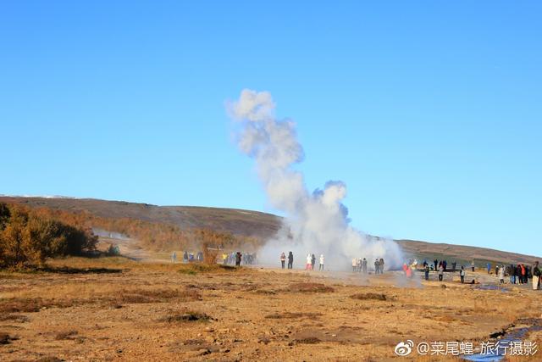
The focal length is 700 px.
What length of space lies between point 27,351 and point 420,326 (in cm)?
1172

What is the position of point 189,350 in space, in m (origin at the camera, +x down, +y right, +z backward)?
(4.01, -1.93, -16.50)

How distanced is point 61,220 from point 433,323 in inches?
1866

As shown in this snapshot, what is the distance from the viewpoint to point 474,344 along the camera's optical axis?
18766mm

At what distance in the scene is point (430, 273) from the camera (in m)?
62.0

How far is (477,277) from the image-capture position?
2248 inches

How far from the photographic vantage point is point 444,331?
20953 millimetres

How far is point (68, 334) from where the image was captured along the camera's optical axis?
18.3m

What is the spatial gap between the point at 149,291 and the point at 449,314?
13159 mm

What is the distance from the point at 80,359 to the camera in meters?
15.2

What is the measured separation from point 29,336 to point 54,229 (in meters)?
38.3

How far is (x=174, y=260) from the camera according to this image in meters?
62.2

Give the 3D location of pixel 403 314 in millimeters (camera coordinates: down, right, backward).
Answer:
(4791, 4776, -25141)

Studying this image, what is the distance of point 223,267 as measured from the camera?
170ft

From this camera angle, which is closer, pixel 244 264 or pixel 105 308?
pixel 105 308

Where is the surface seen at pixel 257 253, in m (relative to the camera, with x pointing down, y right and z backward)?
(7.75, -1.41, -75.12)

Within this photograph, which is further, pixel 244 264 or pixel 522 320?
pixel 244 264

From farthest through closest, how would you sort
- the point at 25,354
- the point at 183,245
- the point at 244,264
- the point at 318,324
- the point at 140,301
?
the point at 183,245, the point at 244,264, the point at 140,301, the point at 318,324, the point at 25,354

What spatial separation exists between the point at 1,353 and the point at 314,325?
371 inches

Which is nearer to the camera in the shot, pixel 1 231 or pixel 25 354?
pixel 25 354

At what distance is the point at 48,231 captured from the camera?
163ft

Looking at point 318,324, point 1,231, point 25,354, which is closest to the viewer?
point 25,354

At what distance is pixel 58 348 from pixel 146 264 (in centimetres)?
3677
